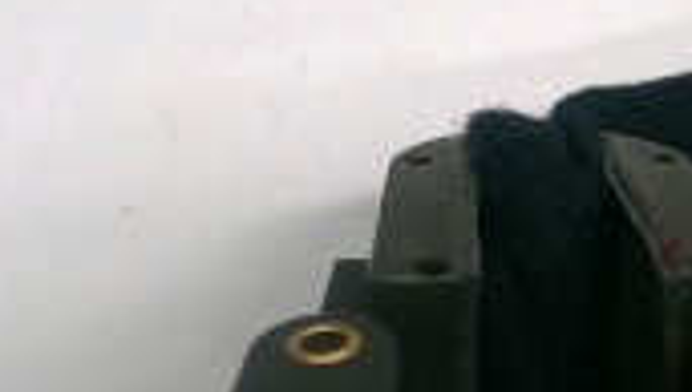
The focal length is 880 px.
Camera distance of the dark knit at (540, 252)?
100mm
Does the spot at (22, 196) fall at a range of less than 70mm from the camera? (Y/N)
N
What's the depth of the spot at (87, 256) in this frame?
115mm
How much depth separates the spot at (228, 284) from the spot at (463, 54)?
24mm
